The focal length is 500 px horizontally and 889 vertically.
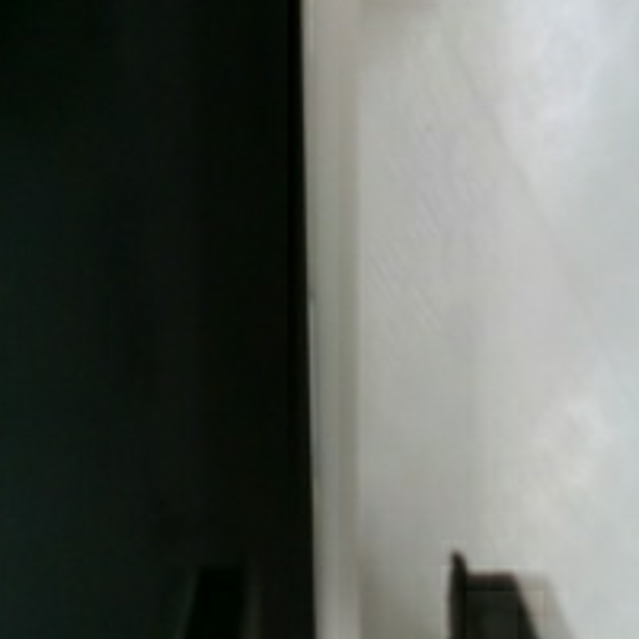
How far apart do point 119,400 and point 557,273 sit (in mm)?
90

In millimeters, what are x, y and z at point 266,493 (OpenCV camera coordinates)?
(-11, 21, 106)

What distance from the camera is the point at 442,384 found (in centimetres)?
10.6

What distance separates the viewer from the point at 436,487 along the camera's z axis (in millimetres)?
110

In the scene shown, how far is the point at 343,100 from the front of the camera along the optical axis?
0.287ft

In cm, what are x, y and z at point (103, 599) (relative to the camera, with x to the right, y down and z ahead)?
(-4.7, 3.5, 11.1)

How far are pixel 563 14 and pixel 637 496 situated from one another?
0.06 meters

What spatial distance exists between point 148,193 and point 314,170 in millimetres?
33

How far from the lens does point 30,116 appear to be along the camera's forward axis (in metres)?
0.09

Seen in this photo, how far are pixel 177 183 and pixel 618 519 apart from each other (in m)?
0.10

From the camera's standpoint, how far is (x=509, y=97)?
0.317ft

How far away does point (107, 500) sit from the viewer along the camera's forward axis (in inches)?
4.20

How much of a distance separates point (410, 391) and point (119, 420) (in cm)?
6.0

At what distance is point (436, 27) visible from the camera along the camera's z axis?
0.09m

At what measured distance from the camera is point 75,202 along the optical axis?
96 mm

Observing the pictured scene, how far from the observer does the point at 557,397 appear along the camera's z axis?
0.11 m

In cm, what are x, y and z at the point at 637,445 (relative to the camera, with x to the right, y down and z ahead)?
(7.0, 1.6, 11.1)

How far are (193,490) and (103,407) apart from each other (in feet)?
0.07
